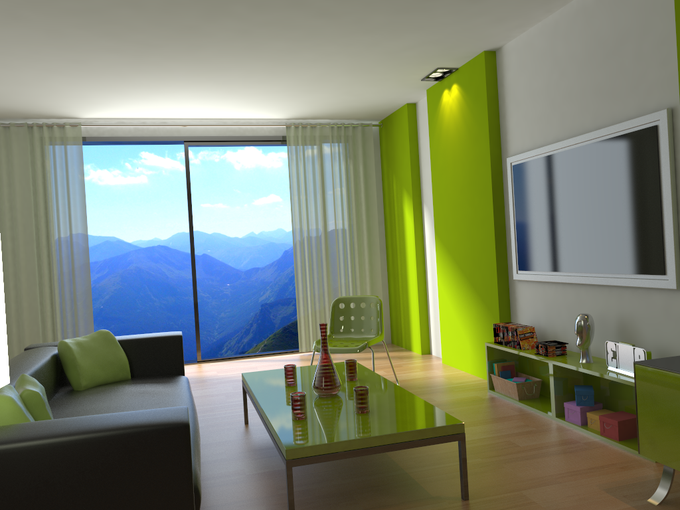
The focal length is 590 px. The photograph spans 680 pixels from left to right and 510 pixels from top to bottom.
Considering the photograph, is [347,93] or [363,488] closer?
[363,488]

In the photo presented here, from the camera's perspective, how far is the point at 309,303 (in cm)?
663

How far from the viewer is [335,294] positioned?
671 centimetres

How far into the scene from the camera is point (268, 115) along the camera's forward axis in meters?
6.34

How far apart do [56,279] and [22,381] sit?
3609 mm

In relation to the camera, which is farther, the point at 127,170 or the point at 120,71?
the point at 127,170

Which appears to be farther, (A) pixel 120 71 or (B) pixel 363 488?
(A) pixel 120 71

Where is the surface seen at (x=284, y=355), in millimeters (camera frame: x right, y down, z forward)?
(-623, 1130, 6617)

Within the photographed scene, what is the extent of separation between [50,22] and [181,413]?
2807mm

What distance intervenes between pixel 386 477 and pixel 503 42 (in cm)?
325

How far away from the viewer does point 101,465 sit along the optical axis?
71.6 inches

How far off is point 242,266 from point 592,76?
9877mm

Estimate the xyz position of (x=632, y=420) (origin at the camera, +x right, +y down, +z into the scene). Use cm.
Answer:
(160, 90, 323)

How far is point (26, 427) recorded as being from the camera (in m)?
1.90

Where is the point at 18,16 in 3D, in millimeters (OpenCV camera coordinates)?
(-1895, -1409, 3477)

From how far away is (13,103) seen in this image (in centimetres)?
531

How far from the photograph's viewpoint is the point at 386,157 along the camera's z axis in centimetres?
680

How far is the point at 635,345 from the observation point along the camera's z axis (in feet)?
11.1

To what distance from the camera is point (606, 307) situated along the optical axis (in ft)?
11.8

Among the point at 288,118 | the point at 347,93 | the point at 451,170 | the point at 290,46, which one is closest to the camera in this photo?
the point at 290,46

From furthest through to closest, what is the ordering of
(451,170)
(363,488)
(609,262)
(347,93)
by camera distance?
(347,93), (451,170), (609,262), (363,488)

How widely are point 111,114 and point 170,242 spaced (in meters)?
6.63

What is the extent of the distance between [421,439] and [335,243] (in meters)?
4.25
